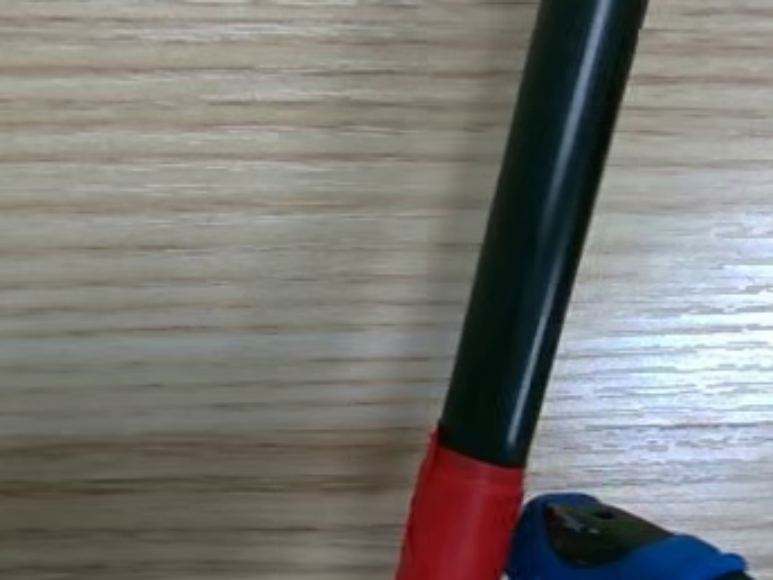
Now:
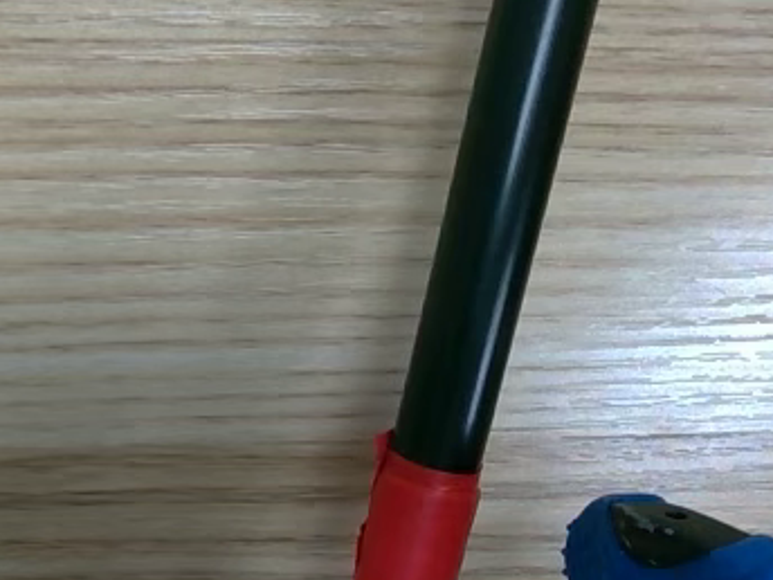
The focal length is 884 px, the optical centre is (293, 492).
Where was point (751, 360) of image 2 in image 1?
out of view
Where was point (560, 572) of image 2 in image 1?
hidden
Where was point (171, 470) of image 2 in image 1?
[191, 459]
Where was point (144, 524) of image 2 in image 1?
[163, 514]
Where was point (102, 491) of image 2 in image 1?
[120, 479]
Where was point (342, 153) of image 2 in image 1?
[367, 136]
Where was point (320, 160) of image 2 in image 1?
[344, 143]
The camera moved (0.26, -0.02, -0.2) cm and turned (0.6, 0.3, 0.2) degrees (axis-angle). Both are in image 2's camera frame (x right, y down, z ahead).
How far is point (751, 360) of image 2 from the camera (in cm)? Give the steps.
In image 1: out of view, so can't triangulate
Estimated depth ≈ 14.8 cm
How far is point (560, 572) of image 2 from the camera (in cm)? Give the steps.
In image 1: hidden, so can't triangulate
Estimated depth ≈ 15.8 cm
